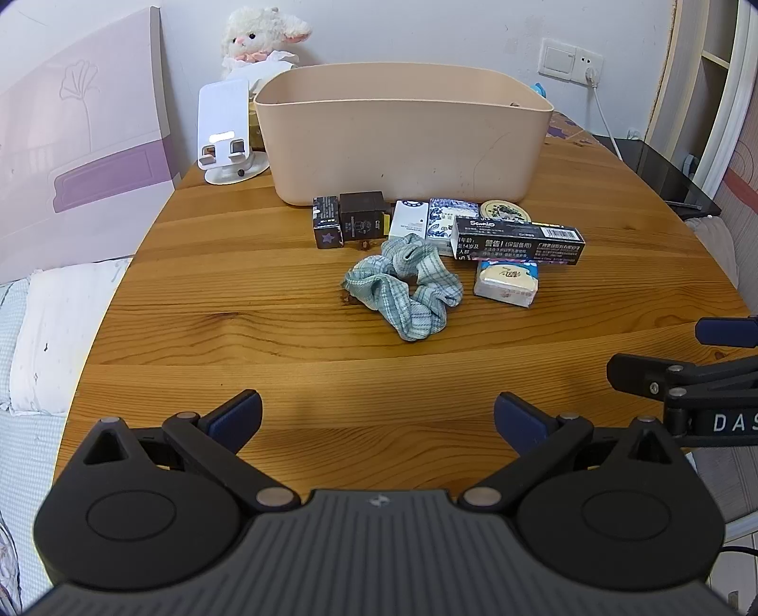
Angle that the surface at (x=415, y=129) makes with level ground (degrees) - 83°
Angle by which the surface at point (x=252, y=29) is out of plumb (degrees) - 16°
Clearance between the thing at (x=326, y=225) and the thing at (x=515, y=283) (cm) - 12.0 cm
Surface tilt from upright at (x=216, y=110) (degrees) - 37°
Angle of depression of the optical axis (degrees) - 49°
